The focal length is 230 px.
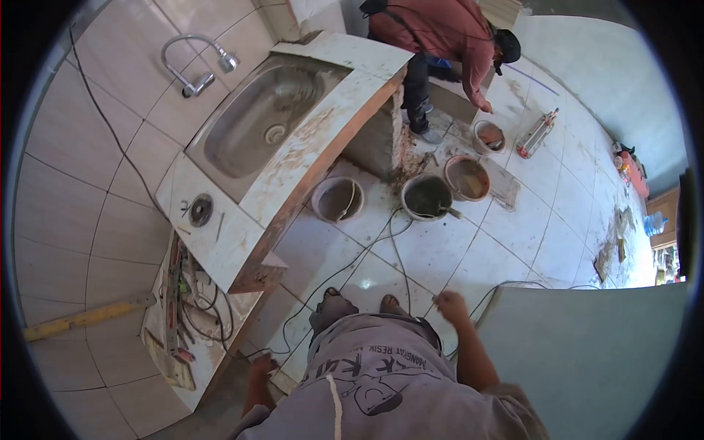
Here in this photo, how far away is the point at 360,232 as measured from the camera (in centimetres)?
136.8

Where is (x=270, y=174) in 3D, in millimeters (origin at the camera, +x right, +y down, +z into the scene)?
(-187, -116, 486)

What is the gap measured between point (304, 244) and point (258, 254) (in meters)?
0.908

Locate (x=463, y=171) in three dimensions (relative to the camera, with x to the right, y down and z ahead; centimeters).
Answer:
(63.6, -30.4, 115.1)

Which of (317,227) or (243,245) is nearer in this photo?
(243,245)

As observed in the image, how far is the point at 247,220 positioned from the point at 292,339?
1.067m

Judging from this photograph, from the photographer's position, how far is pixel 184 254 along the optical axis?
0.658 metres

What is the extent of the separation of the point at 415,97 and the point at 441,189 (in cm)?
54.6

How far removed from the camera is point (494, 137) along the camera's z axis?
1238 mm

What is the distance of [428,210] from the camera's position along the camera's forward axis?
1251 mm

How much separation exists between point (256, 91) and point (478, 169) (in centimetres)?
122.3

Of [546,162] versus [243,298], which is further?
[546,162]

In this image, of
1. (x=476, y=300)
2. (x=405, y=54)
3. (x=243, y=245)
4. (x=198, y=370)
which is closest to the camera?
(x=243, y=245)

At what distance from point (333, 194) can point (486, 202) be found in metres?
0.998

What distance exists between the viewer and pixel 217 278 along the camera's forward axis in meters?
0.457

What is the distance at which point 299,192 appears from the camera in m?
0.525

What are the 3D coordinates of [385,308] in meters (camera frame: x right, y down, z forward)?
(0.189, 0.467, 1.199)

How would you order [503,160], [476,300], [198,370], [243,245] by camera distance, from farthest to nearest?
1. [503,160]
2. [476,300]
3. [198,370]
4. [243,245]

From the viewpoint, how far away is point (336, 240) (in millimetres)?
1383

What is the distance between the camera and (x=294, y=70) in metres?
0.639

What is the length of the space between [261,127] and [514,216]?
1.564m

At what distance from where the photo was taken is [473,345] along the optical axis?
1.261 feet
